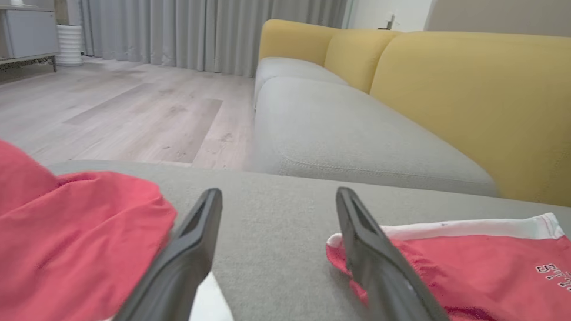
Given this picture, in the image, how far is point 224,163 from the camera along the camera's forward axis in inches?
51.74

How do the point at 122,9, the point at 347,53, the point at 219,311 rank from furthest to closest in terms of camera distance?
the point at 122,9 → the point at 347,53 → the point at 219,311

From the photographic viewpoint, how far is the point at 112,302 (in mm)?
178

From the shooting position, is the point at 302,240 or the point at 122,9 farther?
the point at 122,9

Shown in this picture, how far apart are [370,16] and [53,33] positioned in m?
2.748

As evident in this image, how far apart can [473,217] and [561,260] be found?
3.93 inches

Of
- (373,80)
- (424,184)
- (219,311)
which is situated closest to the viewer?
(219,311)

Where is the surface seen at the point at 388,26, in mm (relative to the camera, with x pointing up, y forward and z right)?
(1025, 2239, 788)

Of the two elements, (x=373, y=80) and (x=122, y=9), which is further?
(x=122, y=9)

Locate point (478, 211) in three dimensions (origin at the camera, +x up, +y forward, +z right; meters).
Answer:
(-0.073, 0.407, 0.276)

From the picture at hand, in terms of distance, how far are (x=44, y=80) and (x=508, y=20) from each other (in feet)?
9.670

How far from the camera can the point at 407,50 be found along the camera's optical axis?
4.292 ft

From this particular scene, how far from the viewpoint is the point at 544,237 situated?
0.333 meters

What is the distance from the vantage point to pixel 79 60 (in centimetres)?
282.5

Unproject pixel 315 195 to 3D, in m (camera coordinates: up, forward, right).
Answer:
(-0.048, 0.387, 0.040)

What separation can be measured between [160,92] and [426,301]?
2548 millimetres

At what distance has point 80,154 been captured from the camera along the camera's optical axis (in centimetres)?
117.9

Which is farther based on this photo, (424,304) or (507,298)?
(507,298)

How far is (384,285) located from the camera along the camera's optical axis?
6.7 centimetres

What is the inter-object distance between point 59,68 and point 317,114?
2914 millimetres

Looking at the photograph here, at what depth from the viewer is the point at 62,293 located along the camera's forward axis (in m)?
0.162

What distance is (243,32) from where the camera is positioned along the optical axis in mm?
3506

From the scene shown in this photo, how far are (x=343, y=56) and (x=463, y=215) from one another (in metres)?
1.991
